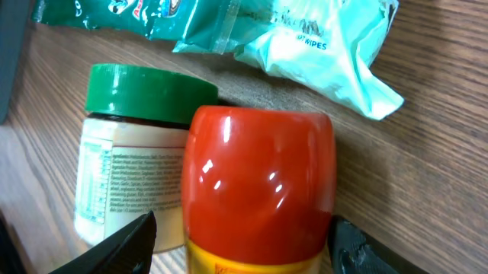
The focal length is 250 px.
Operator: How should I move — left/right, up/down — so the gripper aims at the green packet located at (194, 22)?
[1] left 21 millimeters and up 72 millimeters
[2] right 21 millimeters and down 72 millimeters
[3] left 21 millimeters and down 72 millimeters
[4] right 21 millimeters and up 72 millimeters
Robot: 1
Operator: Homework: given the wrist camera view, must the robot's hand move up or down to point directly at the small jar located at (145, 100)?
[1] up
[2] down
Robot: 1
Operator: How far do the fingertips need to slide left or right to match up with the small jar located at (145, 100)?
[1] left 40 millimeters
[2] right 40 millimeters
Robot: 1
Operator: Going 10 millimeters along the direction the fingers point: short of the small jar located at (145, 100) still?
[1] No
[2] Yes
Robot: 2
